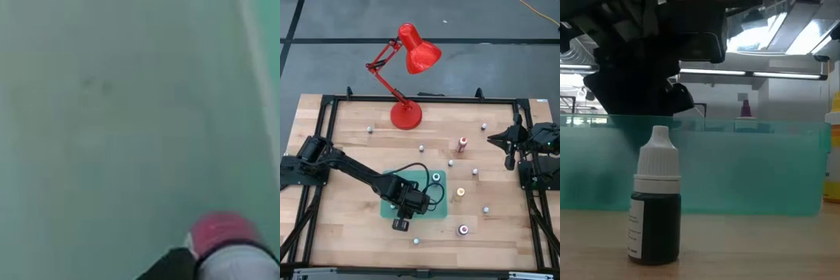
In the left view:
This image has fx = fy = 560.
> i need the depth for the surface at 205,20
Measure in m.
0.142 m
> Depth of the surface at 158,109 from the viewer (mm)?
141 mm
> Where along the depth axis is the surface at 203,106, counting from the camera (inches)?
5.6 in
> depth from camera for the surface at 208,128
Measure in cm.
14.1 cm
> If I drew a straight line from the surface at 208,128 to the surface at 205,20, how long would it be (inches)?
1.1 in
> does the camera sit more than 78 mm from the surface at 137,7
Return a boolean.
true
